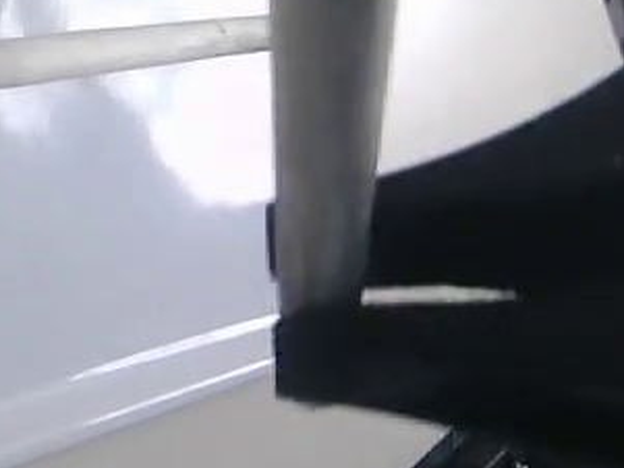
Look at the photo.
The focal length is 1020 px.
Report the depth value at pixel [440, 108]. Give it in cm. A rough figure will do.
54
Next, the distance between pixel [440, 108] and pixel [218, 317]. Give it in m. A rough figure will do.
0.20
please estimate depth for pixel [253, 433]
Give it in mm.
432
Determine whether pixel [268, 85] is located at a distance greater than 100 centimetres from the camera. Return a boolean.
False
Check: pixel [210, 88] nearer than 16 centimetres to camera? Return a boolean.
False
